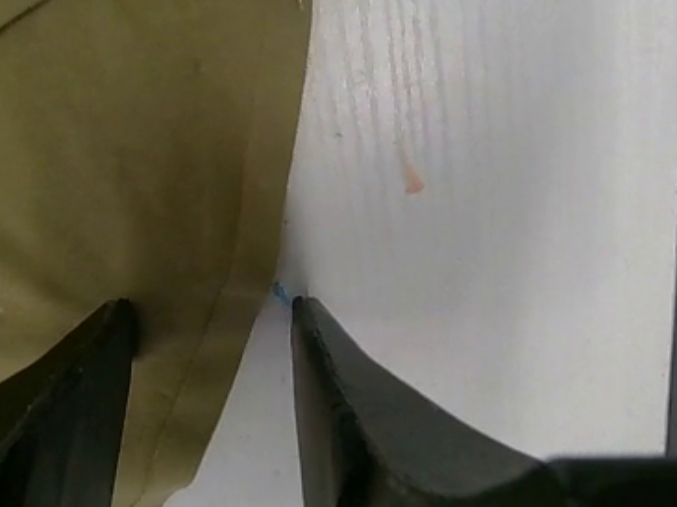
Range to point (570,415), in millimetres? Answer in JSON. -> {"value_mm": 176}
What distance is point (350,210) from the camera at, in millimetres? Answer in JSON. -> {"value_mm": 144}
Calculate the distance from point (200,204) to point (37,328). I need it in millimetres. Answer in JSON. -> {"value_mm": 43}
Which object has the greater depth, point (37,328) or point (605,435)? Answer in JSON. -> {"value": "point (605,435)"}
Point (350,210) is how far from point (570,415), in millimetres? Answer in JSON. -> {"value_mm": 75}
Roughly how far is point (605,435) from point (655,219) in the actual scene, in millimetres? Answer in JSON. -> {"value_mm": 55}
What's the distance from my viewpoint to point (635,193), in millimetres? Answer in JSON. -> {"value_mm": 153}
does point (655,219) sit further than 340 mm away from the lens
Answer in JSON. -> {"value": false}
